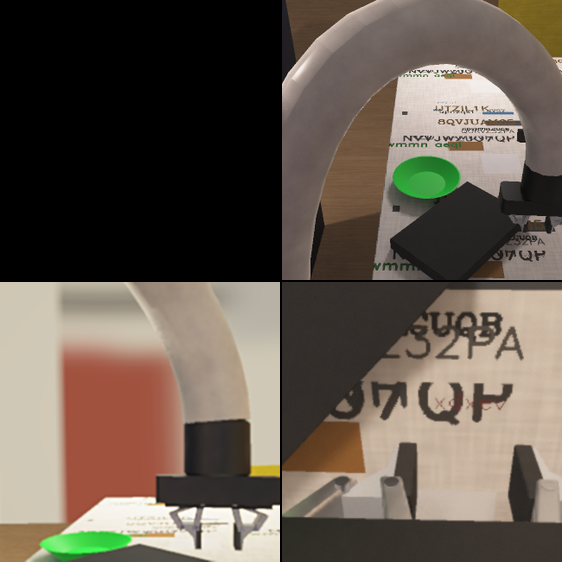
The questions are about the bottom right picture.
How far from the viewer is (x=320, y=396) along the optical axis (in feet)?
0.568

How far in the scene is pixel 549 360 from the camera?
0.181 metres

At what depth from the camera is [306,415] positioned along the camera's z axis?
7.08 inches

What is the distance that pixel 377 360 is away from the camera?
0.161 metres

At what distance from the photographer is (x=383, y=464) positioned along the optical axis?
227mm

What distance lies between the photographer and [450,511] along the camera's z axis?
245mm

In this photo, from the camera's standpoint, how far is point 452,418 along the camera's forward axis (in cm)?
20.5
